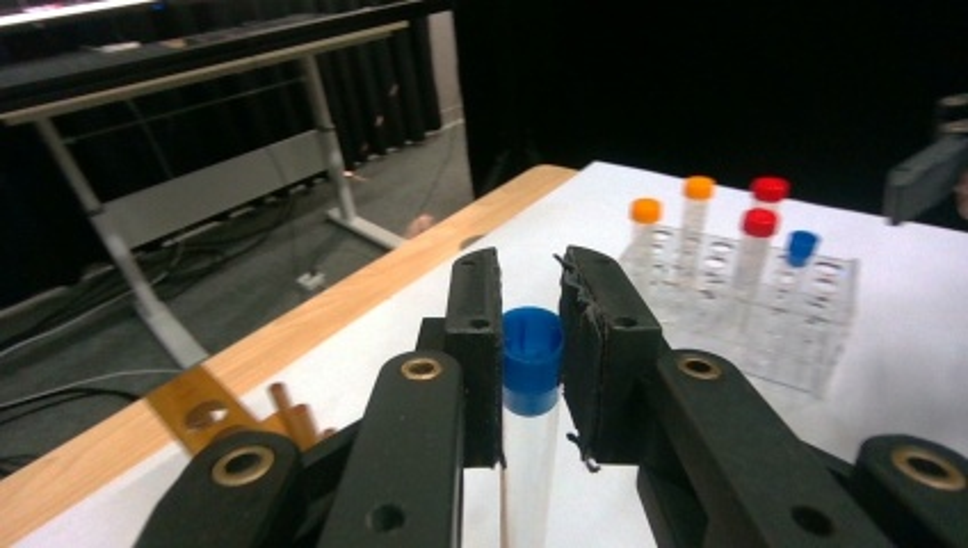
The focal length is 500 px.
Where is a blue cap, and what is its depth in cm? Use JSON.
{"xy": [533, 325], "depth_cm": 9.5}
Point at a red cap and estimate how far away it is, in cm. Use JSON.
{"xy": [761, 218], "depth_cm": 31.2}
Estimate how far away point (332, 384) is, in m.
0.402
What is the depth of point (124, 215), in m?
1.437
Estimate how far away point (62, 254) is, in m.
1.743
